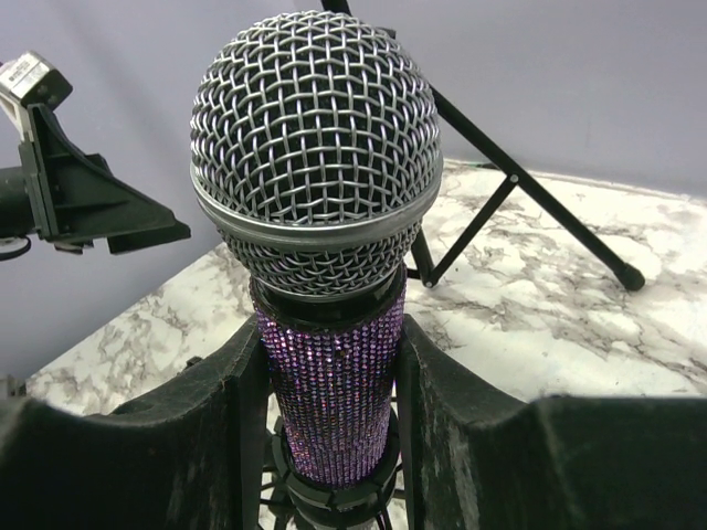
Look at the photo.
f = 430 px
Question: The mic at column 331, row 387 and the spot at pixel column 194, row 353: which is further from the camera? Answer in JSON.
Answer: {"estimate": "spot at pixel column 194, row 353"}

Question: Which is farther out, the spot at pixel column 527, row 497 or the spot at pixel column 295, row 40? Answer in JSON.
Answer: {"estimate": "spot at pixel column 295, row 40"}

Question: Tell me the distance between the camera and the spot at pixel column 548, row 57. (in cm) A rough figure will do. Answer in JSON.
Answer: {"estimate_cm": 51}

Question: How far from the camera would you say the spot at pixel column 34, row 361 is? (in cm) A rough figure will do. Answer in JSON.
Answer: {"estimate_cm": 70}

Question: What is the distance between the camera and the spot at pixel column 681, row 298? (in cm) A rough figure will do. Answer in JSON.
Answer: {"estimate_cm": 37}

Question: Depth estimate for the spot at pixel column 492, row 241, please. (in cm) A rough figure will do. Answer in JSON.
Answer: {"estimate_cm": 52}

